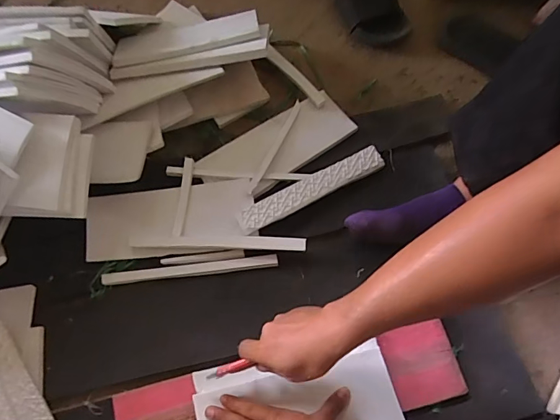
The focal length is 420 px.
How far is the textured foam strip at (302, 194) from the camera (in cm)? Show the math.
Edges: (239, 225), (379, 154)
Real size ≈ 26.8 cm
Size in pixels = sqrt((379 - 239)^2 + (225 - 154)^2) = 157 px
Distance = focal length * real size / size in pixels = 420 * 26.8 / 157 = 71.7 cm
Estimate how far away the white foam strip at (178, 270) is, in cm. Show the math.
Edges: (100, 281), (277, 260)
Real size ≈ 28.8 cm
Size in pixels = sqrt((277 - 100)^2 + (281 - 260)^2) = 178 px
Distance = focal length * real size / size in pixels = 420 * 28.8 / 178 = 68.0 cm
